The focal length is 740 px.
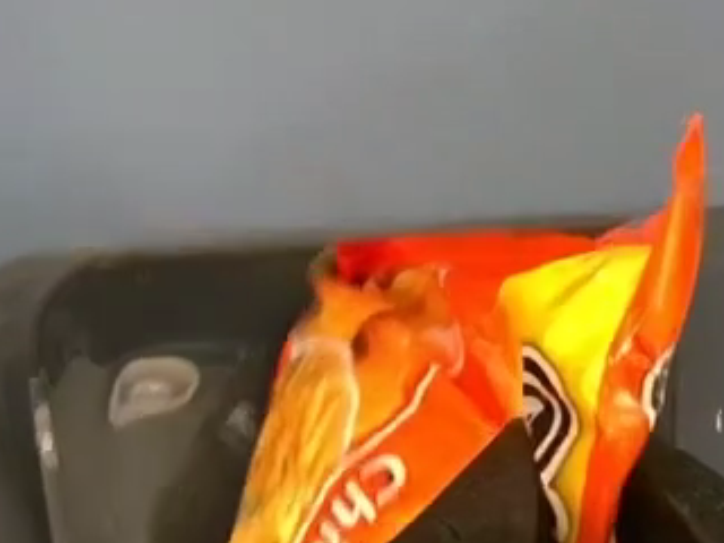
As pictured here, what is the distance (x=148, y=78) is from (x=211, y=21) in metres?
0.018

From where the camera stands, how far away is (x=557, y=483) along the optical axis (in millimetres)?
82

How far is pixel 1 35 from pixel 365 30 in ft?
0.235

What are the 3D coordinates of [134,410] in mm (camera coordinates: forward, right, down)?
(172, -49, 31)

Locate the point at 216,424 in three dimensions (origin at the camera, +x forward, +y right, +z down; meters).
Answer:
(0.177, -0.033, 0.035)

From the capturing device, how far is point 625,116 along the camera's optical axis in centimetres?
20.2

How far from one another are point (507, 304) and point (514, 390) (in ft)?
0.045

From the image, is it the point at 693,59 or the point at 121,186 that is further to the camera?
the point at 693,59

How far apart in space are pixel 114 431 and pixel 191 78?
78mm

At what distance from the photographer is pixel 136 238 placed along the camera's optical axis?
16.9 centimetres

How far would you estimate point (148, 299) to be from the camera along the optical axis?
170 mm

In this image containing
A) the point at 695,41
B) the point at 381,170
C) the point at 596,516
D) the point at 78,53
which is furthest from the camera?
the point at 695,41

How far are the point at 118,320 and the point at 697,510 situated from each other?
0.433 ft

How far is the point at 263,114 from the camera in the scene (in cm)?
17.3

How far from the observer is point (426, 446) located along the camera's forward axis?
0.103 m

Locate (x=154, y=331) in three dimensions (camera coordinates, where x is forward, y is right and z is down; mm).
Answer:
(171, -44, 13)

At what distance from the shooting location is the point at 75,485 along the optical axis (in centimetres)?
17.0

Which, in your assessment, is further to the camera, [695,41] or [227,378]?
[695,41]

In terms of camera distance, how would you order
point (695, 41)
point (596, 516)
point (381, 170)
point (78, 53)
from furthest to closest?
point (695, 41), point (381, 170), point (78, 53), point (596, 516)

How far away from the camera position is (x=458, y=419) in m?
0.102

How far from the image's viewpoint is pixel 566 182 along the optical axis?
20.0 centimetres

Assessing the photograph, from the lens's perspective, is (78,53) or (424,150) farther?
(424,150)
